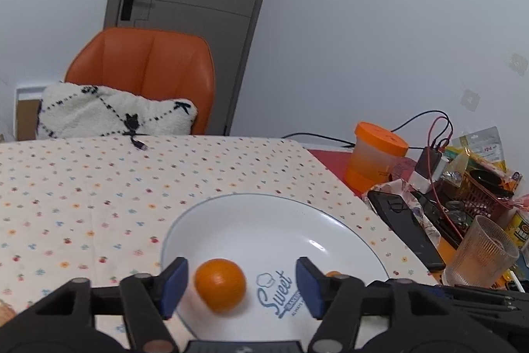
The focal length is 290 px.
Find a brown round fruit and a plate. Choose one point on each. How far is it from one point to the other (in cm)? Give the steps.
Brown round fruit: pixel (219, 279), depth ≈ 19.9 cm
Plate: pixel (260, 232), depth ≈ 29.9 cm
Difference across the image ≈ 4.1 cm
Depth difference = 29.9 - 19.9 = 10.0 cm
Straight-line distance = √(difference across the image² + depth difference²) = √(4.1² + 10.0²) = 10.8 cm
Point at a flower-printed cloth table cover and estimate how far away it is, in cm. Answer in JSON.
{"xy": [29, 216], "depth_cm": 24.6}
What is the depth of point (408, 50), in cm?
77.0
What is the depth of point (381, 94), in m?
0.902
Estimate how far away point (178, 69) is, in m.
0.798
